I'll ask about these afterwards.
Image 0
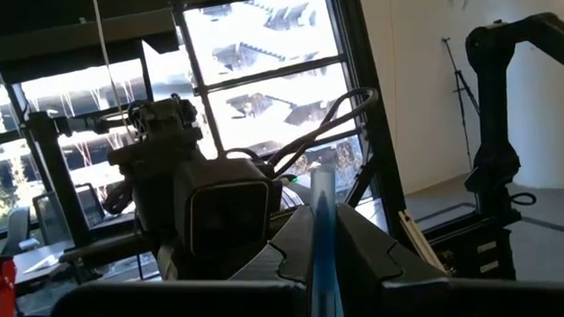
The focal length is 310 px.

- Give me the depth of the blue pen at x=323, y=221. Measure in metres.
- 0.09 meters
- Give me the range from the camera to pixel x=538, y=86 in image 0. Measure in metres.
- 2.66 meters
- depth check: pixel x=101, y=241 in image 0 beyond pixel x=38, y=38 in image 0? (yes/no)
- no
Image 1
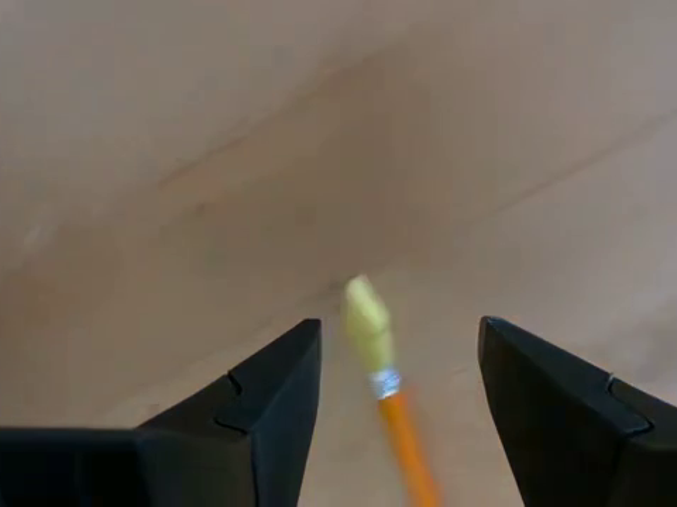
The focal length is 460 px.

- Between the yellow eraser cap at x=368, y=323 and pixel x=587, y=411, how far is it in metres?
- 0.08 meters
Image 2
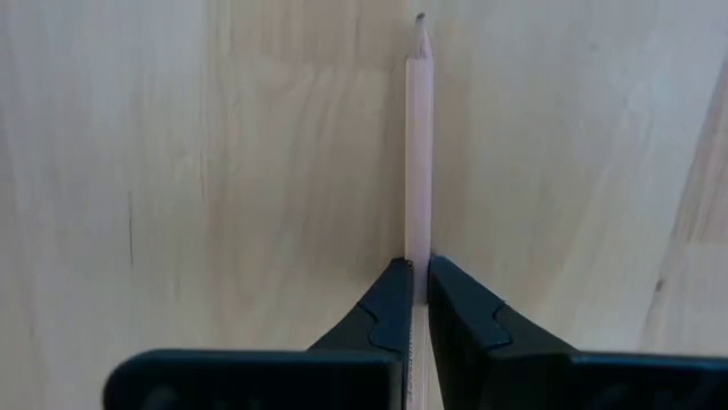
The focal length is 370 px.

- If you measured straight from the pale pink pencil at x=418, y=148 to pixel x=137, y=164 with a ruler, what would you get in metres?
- 0.07 meters
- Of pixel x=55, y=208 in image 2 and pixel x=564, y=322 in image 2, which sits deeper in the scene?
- pixel x=564, y=322 in image 2
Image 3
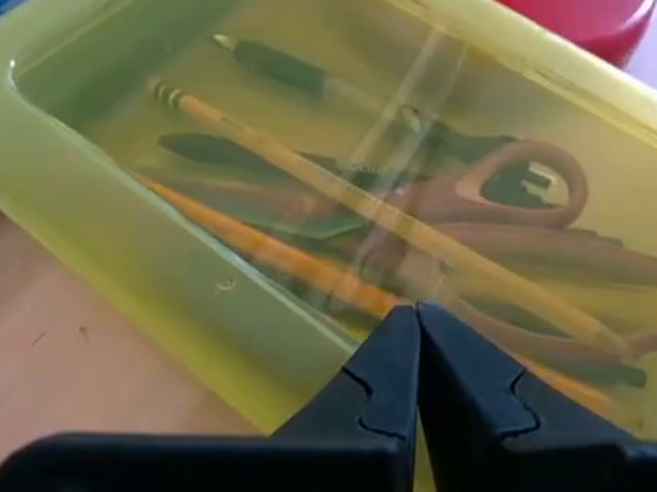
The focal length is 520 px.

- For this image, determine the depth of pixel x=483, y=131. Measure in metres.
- 0.17 meters
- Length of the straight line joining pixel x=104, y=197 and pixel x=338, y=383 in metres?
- 0.08 meters
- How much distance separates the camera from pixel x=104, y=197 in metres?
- 0.12 meters
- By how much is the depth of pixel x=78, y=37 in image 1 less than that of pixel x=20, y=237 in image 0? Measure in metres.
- 2.33 meters
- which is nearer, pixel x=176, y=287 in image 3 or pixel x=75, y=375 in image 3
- pixel x=176, y=287 in image 3
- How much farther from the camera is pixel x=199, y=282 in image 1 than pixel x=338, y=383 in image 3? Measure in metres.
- 0.06 meters
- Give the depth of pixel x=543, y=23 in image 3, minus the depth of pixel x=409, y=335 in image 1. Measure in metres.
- 0.07 meters
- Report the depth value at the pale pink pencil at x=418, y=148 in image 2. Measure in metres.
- 0.09 meters
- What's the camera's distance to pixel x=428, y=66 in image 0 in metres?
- 3.19 meters
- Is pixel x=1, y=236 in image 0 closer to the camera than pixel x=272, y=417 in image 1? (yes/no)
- no
